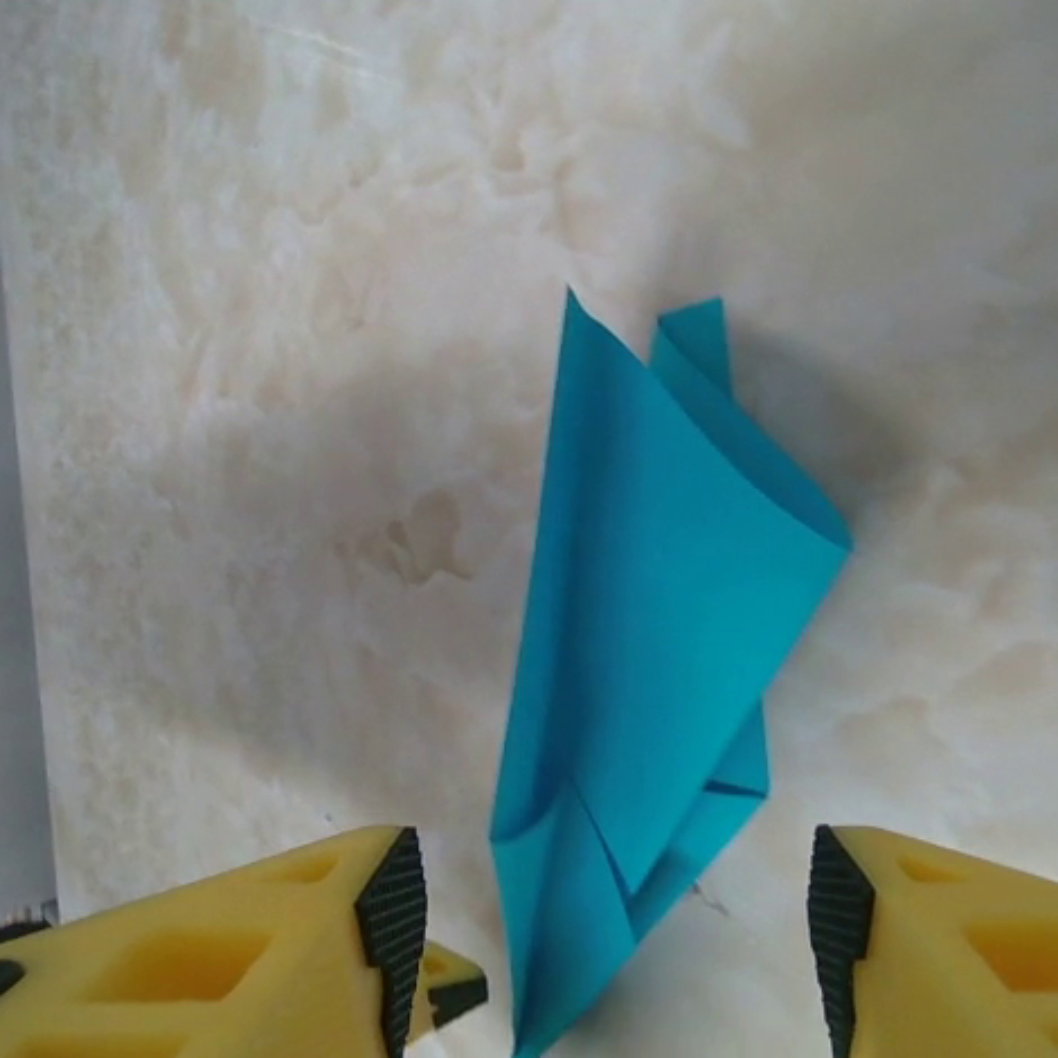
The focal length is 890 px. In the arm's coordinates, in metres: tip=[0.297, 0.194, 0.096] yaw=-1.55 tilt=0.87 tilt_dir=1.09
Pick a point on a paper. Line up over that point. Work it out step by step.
Paper: at (689, 557)
Where the gripper would land: (973, 712)
Offset right in the image ≈ -0.048 m
Offset up in the image ≈ 0.025 m
Image right, in the arm's axes = (cos(yaw), sin(yaw)) = (cos(-1.55), sin(-1.55)) = (0.021, -1.000)
Image up, in the arm's axes = (-sin(yaw), cos(yaw)) = (1.000, 0.021)
Move = offset right × image right + offset up × image up = -0.048 × (0.021, -1.000) + 0.025 × (1.000, 0.021) = (0.024, 0.049) m
Goal = tip + move = (0.297, 0.194) + (0.024, 0.049) = (0.321, 0.243) m
Distance to move = √(0.024² + 0.049²) = 0.055 m
Lined up before the move (within 0.02 m)? 0.055 ≥ 0.02, so no
